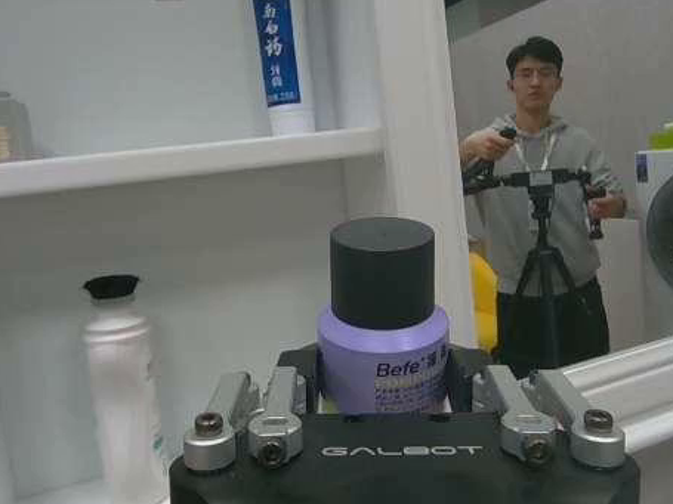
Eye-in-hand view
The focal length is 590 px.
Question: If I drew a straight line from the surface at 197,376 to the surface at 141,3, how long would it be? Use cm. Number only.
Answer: 26.9

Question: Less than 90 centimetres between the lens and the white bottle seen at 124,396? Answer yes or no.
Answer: yes

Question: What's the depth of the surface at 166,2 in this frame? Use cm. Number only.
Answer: 41.0

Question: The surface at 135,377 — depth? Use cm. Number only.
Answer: 35.5

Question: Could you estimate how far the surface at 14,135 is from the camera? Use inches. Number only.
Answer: 13.4

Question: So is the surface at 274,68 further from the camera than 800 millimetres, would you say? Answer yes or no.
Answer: no

